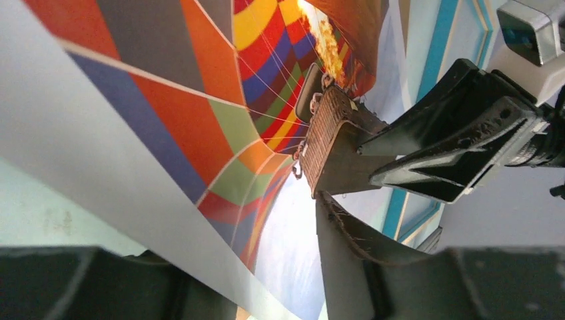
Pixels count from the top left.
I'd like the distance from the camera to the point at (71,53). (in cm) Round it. Approximately 10cm
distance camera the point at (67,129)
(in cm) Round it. Approximately 10cm
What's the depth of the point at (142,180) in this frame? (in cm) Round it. Approximately 13cm
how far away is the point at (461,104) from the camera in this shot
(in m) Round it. Approximately 0.25m
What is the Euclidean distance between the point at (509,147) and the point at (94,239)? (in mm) Approximately 271mm
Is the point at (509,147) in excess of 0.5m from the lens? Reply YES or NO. NO
